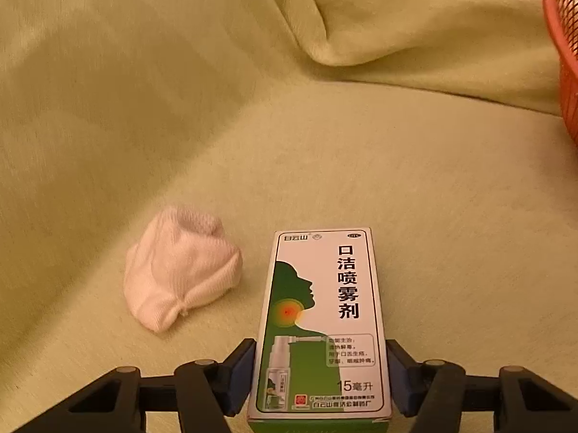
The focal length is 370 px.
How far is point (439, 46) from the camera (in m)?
0.395
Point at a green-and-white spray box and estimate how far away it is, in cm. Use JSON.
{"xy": [321, 379], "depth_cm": 12.5}
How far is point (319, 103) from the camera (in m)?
0.423
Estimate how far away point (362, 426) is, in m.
0.115
